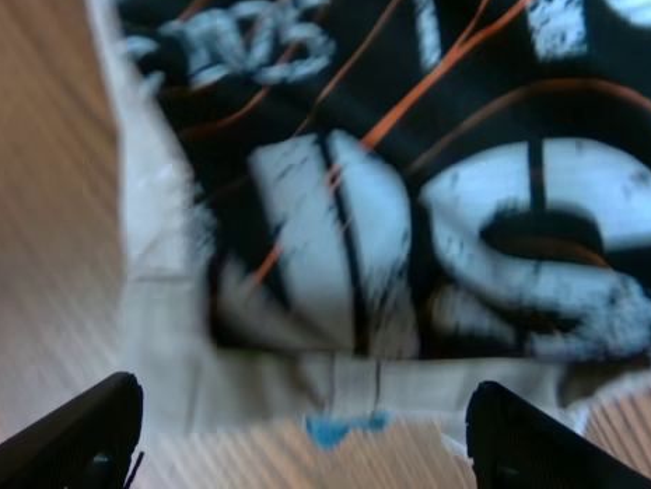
The side of the gripper that the cloth near (438, 178) is on is the right.
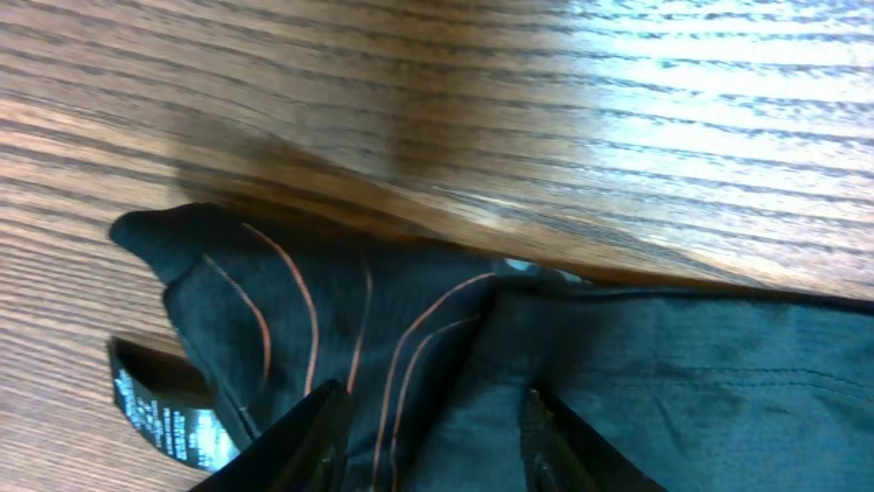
The side of the gripper that the dark garment near (754, 391) is on is the right.
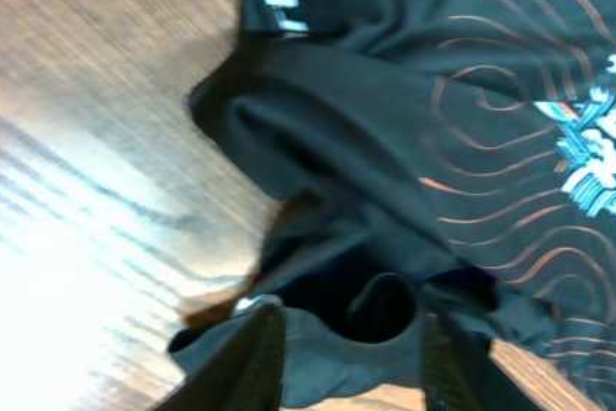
The side of the gripper that the dark garment near (532, 104) is on is the right.
